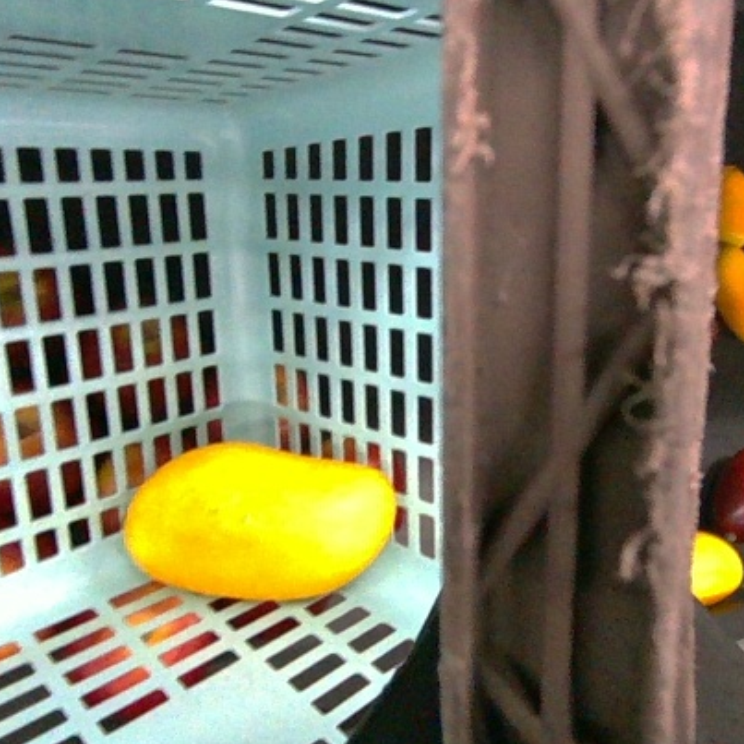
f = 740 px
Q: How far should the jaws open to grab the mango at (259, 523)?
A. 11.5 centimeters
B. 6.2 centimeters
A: B
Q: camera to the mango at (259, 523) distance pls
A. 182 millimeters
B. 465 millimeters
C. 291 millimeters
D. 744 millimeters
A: C
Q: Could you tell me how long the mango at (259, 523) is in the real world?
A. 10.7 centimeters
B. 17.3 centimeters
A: A
